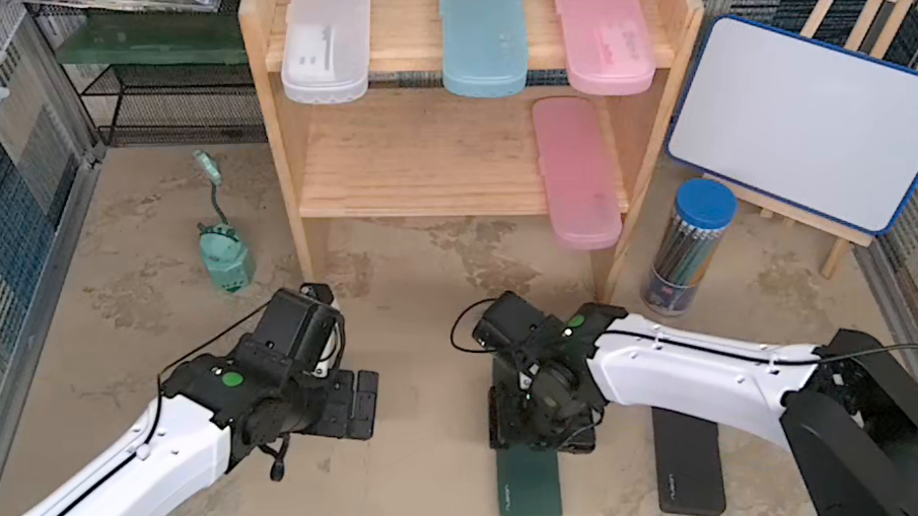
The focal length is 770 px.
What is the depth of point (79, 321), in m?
1.026
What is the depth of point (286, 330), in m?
0.648
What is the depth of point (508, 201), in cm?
87.7
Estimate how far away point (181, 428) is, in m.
0.545
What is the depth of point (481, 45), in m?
0.677
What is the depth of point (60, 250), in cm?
117.2
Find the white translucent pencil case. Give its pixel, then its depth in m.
(329, 22), 0.702 m
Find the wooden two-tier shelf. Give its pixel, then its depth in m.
(446, 79), 0.662 m
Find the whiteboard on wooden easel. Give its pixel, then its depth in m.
(742, 124), 0.967 m
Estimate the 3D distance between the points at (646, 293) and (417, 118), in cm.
38.5
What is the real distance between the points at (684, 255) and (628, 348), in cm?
34.4
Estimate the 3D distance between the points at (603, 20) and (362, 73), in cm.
22.5
